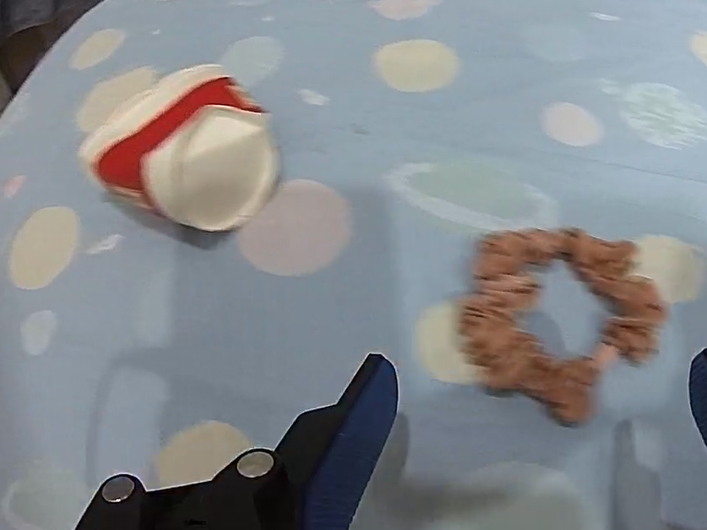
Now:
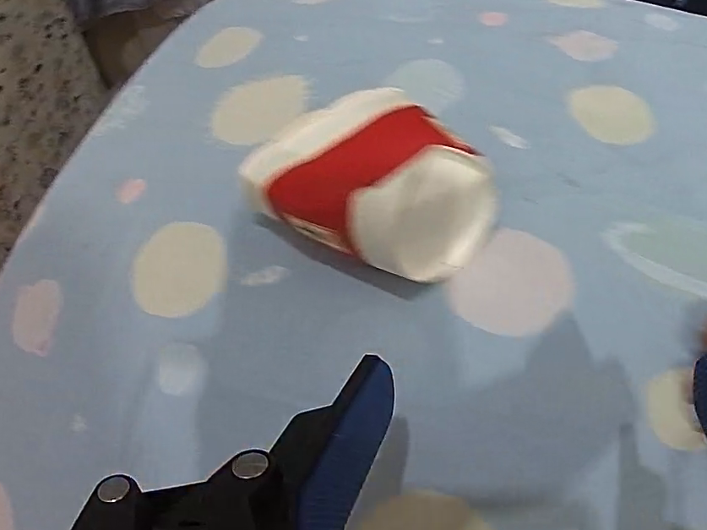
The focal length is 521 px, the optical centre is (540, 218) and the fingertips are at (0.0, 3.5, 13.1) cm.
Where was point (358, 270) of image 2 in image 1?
[169, 228]
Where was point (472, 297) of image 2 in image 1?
[258, 243]
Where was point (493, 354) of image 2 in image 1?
[271, 293]
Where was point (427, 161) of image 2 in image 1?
[204, 121]
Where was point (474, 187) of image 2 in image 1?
[250, 141]
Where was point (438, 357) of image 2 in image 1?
[225, 300]
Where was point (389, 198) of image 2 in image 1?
[167, 157]
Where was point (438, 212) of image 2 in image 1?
[216, 167]
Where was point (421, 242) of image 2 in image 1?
[205, 195]
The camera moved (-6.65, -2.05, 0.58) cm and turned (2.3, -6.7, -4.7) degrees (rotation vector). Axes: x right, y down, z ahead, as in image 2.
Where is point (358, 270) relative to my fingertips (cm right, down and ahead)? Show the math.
Same point in image 1: (169, 228)
Lens distortion: too large to triangulate
Depth by eye: about 20.0 cm
Right of the camera: about -7.3 cm
Down from the camera: about 2.1 cm
Offset = (right, down, depth) - fingertips = (-7.3, 2.1, 20.0) - (0.0, 3.5, 13.1) = (-7.3, -1.4, 6.9) cm
Between the fingers? no
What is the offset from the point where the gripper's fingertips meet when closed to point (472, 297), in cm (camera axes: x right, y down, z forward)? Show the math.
Same point in image 1: (258, 243)
Lens distortion: too large to triangulate
Depth by eye: about 19.6 cm
Right of the camera = (x - centre x) * depth / focal length = (472 - 540) * 19.6 / 521 = -2.6 cm
Down from the camera = (y - centre y) * depth / focal length = (297 - 218) * 19.6 / 521 = 3.0 cm
Offset = (right, down, depth) - fingertips = (-2.6, 3.0, 19.6) - (0.0, 3.5, 13.1) = (-2.6, -0.5, 6.5) cm
Between the fingers? no
